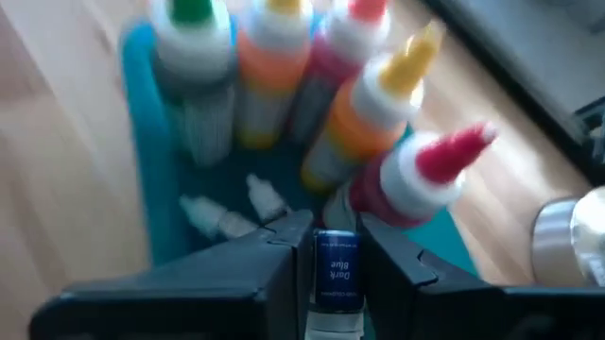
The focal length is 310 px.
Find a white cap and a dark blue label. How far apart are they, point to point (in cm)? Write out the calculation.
White cap: at (204, 212), depth ≈ 16.5 cm
Dark blue label: at (338, 297), depth ≈ 8.4 cm
Gap in the image plane ≈ 6.6 cm
Depth gap = 16.5 − 8.4 = 8.1 cm
Total distance = √(gap in the image plane² + depth gap²) = √(6.6² + 8.1²) = 10.4 cm
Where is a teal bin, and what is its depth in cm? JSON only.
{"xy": [280, 170], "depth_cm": 20.3}
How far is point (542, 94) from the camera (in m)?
0.284
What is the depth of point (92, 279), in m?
0.154
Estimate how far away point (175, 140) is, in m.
0.169
